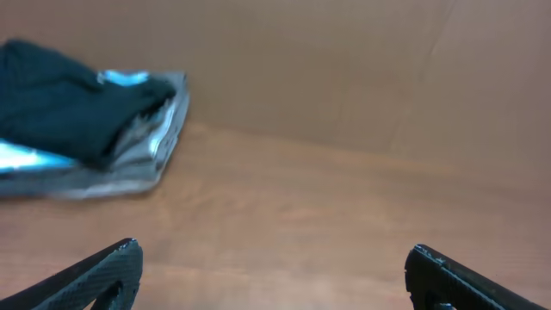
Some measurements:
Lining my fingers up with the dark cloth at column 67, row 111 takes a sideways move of 24.0 cm to the left.
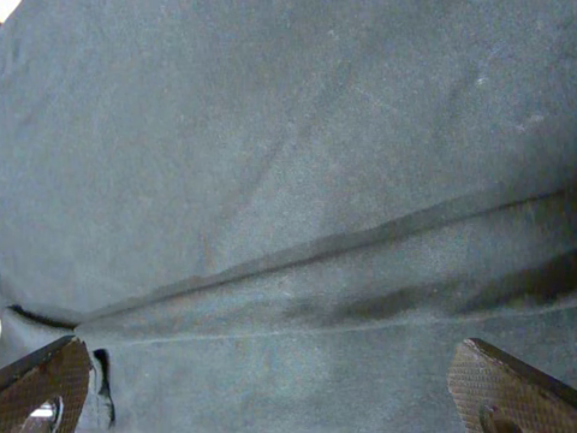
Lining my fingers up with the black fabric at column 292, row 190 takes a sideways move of 1.1 cm to the right.
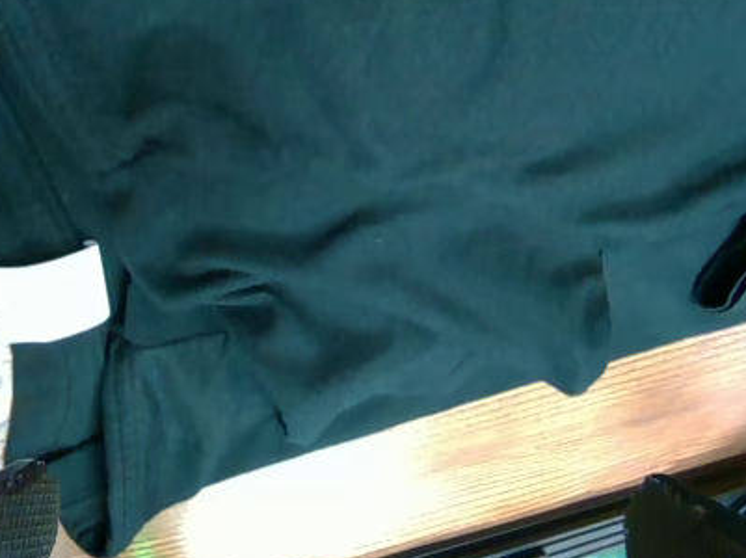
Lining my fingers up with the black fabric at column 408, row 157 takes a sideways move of 2.2 cm to the right.
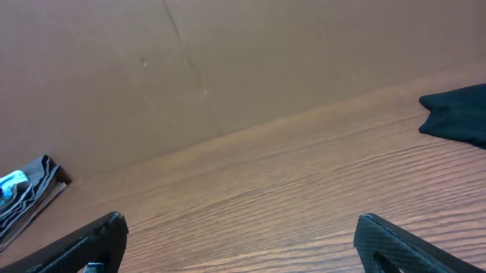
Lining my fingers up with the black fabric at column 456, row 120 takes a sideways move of 32.6 cm to the right.
